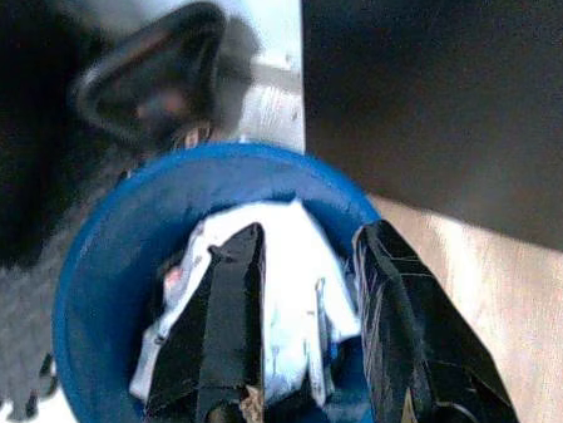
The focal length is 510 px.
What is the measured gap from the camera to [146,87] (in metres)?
0.672

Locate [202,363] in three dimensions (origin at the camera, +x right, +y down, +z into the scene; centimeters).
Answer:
(-1.1, 2.0, 6.9)

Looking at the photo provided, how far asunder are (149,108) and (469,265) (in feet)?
1.605

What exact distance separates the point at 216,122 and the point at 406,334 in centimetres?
75.6

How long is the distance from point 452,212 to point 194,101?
398 mm

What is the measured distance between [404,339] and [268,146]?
428 millimetres

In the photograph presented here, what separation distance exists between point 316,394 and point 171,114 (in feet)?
1.421

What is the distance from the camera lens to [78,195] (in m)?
0.763

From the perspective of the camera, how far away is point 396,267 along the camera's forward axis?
0.287ft

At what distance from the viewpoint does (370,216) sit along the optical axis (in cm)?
46.8

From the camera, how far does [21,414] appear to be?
2.176 ft

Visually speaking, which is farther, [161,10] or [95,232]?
[161,10]

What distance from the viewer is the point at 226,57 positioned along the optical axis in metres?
0.787

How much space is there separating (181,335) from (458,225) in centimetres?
69.2

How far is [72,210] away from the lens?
2.481 feet

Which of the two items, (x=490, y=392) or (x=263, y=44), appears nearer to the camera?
(x=490, y=392)

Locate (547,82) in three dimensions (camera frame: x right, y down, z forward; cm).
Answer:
(19.5, -9.5, 37.4)

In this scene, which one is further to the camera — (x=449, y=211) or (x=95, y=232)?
(x=449, y=211)

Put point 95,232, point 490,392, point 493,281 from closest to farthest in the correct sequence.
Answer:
point 490,392 < point 95,232 < point 493,281

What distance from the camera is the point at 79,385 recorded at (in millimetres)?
435

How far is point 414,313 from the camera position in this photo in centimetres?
7.8

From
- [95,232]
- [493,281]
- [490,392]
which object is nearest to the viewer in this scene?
[490,392]

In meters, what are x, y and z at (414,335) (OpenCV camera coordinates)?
(0.019, 0.018, 0.075)
